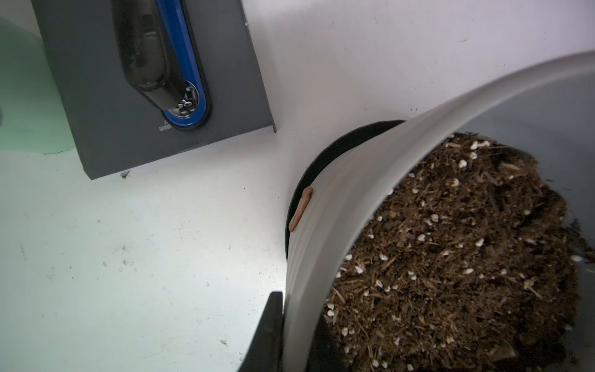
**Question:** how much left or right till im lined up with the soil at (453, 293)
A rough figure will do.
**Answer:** 10 centimetres to the right

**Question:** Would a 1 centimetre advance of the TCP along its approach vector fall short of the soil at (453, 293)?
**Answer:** Yes

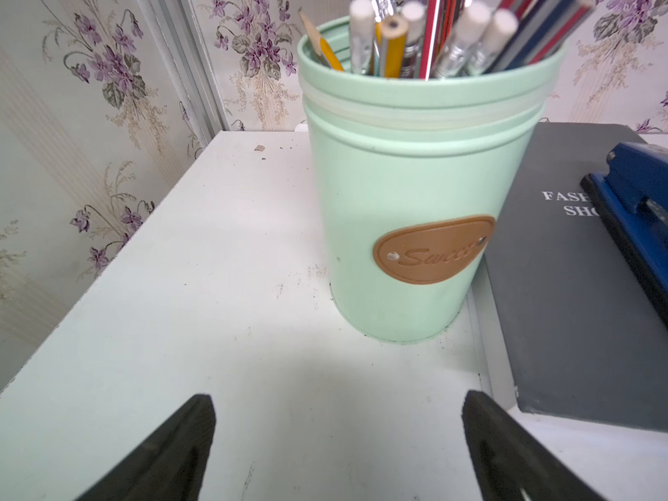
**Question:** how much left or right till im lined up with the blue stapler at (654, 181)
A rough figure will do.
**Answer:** 19 centimetres to the right

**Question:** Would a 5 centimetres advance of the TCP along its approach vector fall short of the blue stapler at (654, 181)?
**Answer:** Yes

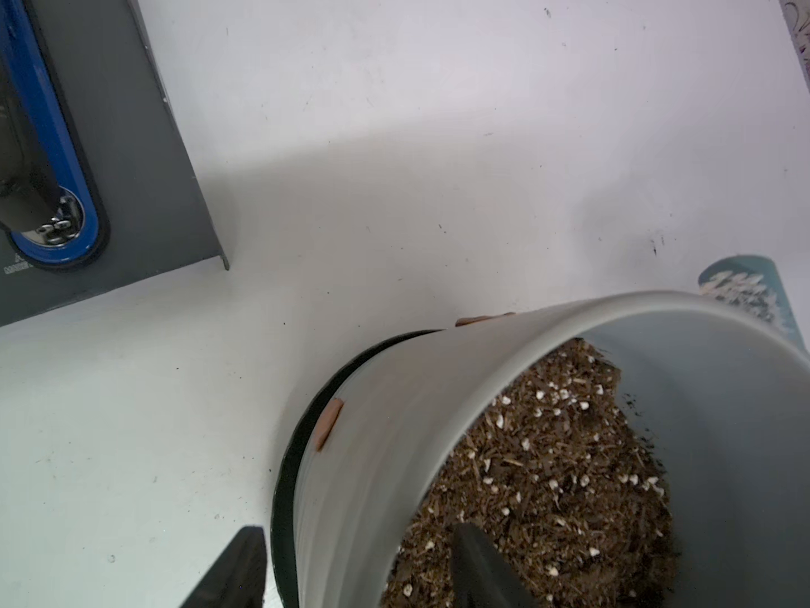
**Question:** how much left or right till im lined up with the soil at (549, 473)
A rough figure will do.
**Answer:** 9 centimetres to the right

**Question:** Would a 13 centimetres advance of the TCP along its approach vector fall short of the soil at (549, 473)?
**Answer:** No

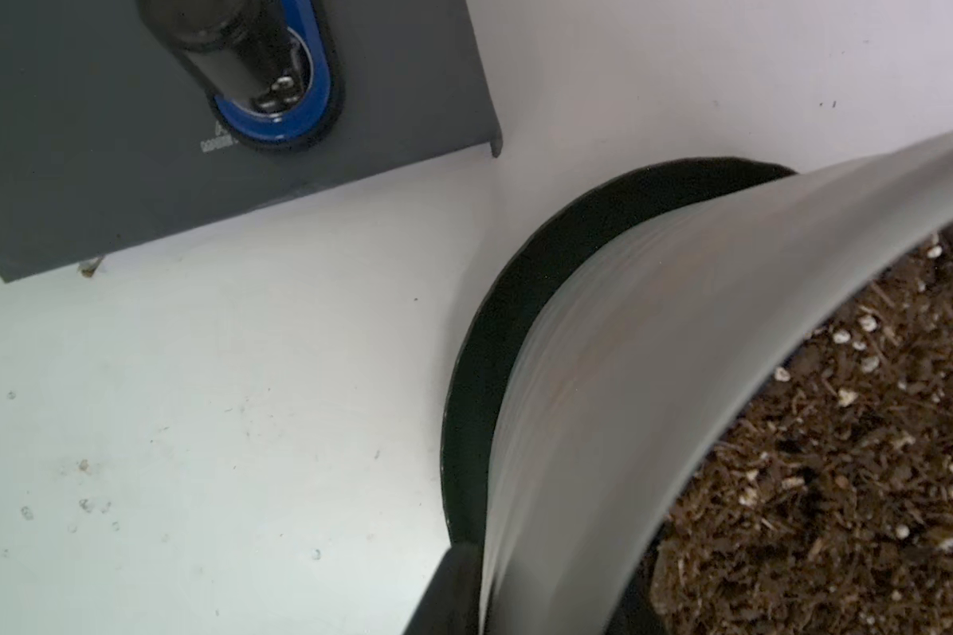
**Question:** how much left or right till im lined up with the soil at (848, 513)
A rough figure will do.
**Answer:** 10 centimetres to the right

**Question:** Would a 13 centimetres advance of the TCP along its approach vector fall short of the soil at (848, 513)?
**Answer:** No

